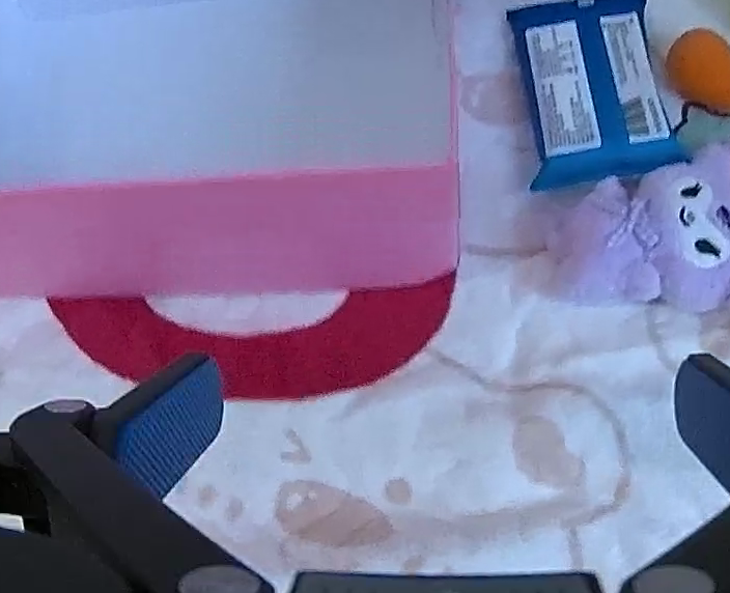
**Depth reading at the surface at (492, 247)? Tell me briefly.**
Estimated at 38.7 cm.

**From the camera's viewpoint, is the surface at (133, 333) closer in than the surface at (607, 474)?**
No

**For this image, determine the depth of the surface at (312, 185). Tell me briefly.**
Close to 30.7 cm.

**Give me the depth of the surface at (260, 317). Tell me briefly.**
Estimated at 38.3 cm.

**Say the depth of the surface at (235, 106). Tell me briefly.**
Looks like 43.0 cm.

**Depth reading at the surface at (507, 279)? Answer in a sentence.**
It's about 38.0 cm away.

